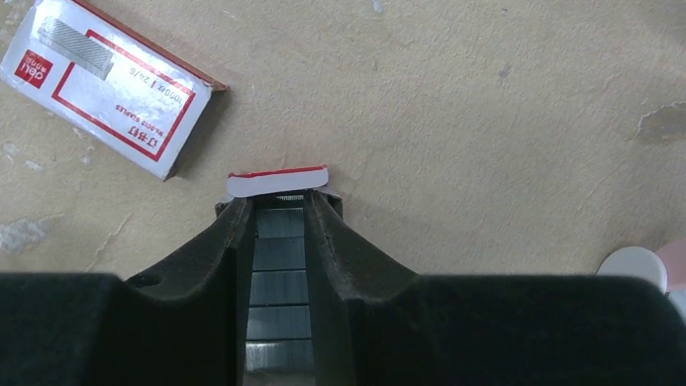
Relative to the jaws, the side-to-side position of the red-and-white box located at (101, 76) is 2 inches to the left.
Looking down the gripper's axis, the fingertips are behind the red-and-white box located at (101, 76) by 1 inch.
